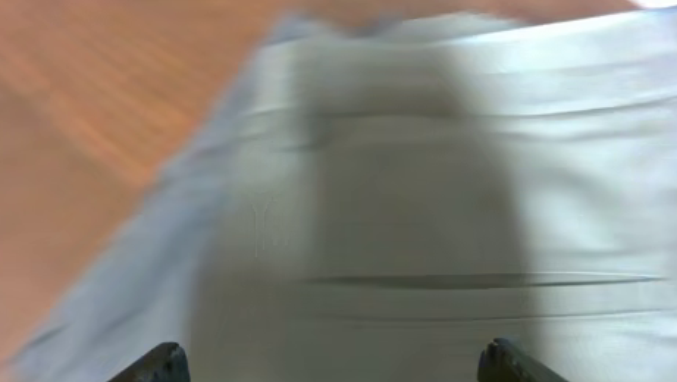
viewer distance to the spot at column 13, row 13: 10.9 inches.
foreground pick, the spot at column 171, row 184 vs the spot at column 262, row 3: The spot at column 171, row 184.
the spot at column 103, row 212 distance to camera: 9.6 inches.
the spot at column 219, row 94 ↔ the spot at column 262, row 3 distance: 3.0 inches.
